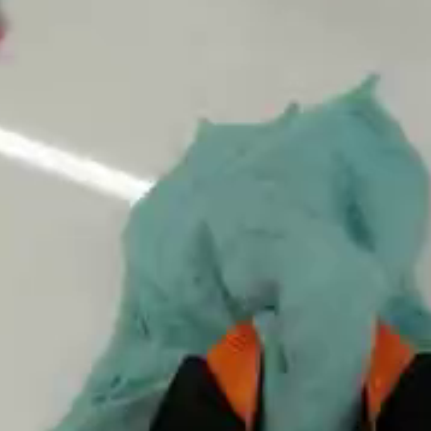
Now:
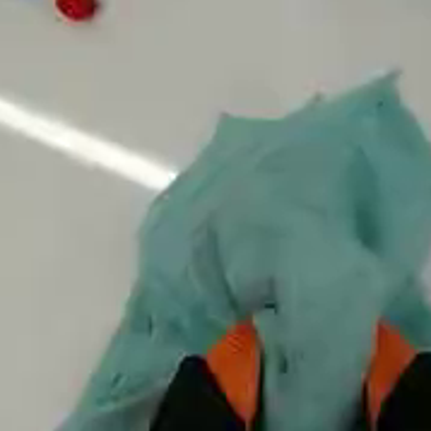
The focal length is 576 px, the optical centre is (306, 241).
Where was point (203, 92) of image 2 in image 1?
[104, 115]
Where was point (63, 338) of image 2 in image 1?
out of view
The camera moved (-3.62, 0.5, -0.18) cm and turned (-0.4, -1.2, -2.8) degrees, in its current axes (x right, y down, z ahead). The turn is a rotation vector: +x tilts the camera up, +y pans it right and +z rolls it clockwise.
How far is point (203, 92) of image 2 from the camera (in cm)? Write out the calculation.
In image 1: (104, 115)
Lens distortion: small
Corrected for the turn = (104, 115) rotated by (0.4, 1.2, 2.8) degrees = (124, 102)
Disparity in x = 124 - 203 = -79 px
Pixels from centre = 124 - 306 = -182 px
Depth = (focal length * move right - pixels from centre * move ahead) / disparity = (576 * (-3.62) - (-182) * (-0.18)) / (-79) = (-2085.12 - 32.76) / (-79) = -2117.88 / (-79) = 26.8 cm
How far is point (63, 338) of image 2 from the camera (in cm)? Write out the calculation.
In image 1: out of view, so can't triangulate
Estimated depth: about 21.6 cm
